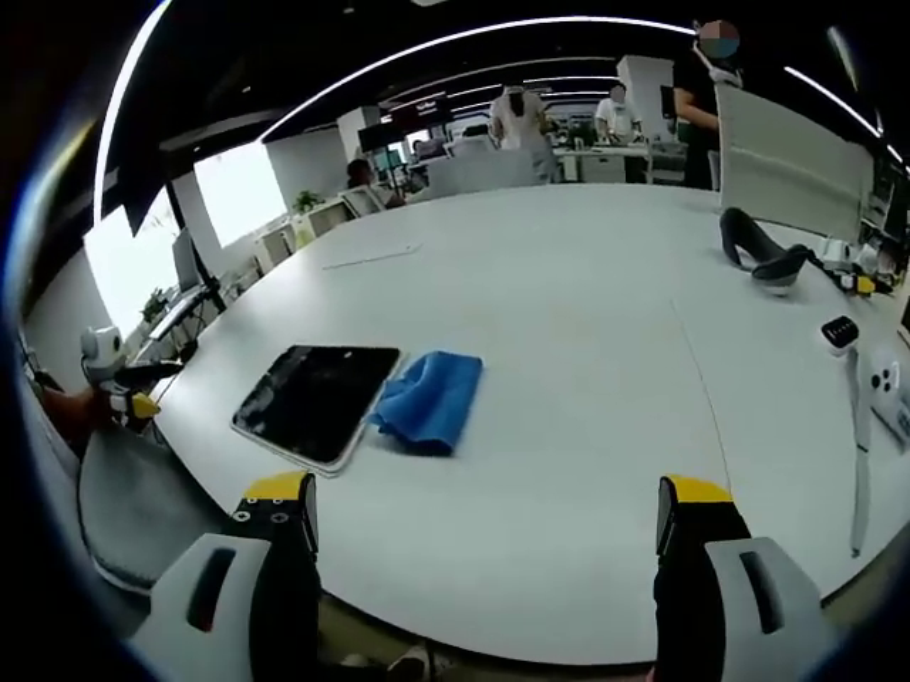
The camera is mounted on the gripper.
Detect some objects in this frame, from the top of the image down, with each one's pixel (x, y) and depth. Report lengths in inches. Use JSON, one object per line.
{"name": "computer monitor", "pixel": [421, 115], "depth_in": 92.8}
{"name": "computer monitor", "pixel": [380, 135], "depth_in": 117.7}
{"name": "gray chair", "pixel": [482, 144], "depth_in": 56.9}
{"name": "computer monitor", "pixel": [384, 161], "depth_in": 136.1}
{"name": "gray chair", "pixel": [485, 171], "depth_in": 43.4}
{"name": "green potted plant", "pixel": [306, 201], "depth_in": 155.9}
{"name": "black tablet", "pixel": [312, 404], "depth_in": 11.6}
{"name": "blue cloth", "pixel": [427, 408], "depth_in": 9.3}

